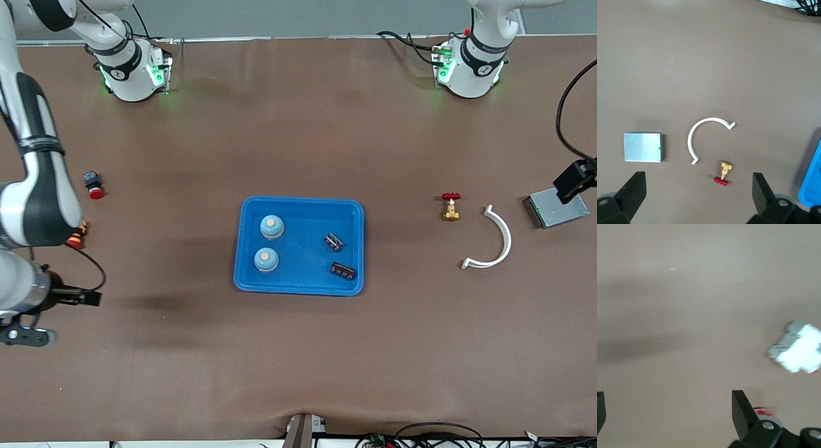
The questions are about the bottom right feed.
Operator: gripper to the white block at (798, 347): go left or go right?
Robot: right
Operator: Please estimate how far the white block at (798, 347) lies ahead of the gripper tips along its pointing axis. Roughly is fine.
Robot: 18 cm
